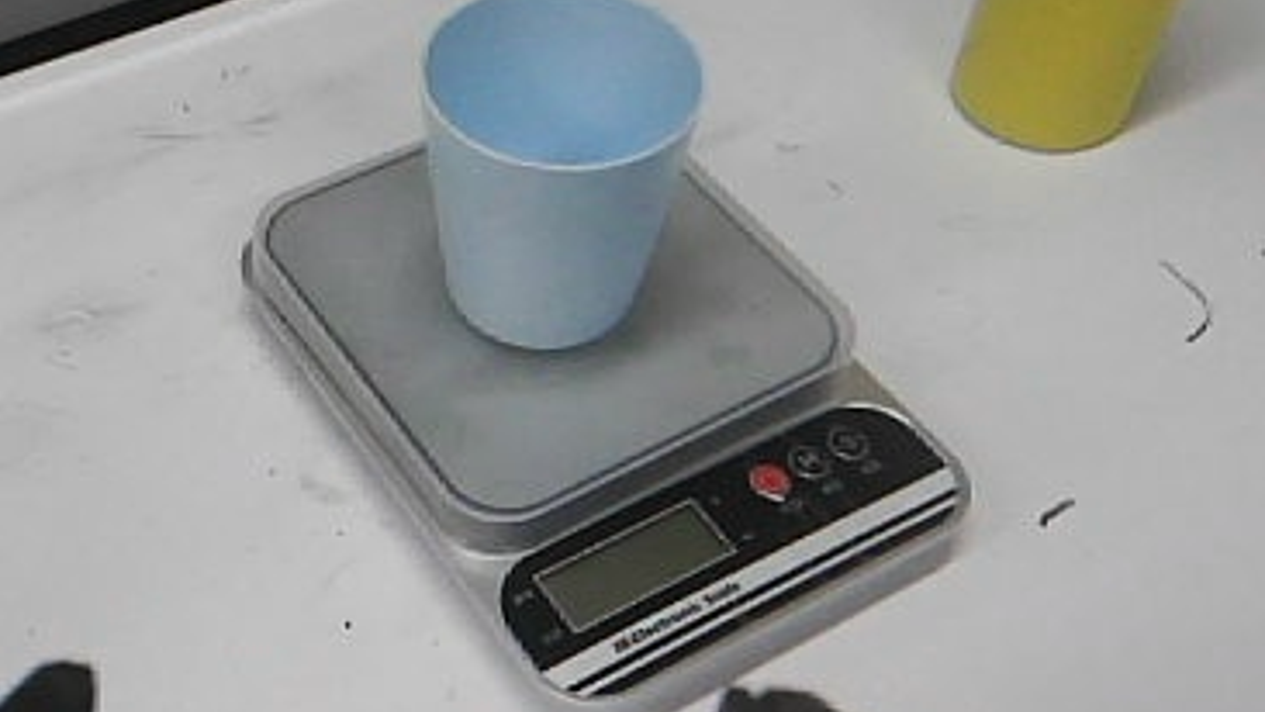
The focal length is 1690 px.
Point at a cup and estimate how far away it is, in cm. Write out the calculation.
Location: (558, 84)
Edge pixels: (430, 165), (682, 165)
Apparent span = 682 - 430 = 252 px
True span ≈ 6.6 cm
Depth = focal length · true span / apparent span = 1690 · 6.6 / 252 = 44.3 cm
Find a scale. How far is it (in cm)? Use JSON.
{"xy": [658, 499], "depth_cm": 47.8}
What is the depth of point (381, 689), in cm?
46.2
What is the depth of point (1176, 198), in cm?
59.7
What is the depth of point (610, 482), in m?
0.468
